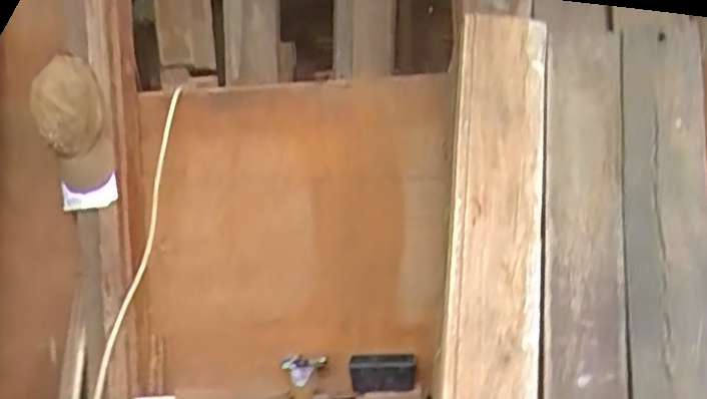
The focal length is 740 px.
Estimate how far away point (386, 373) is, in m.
1.493
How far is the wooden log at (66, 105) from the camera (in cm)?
136.6
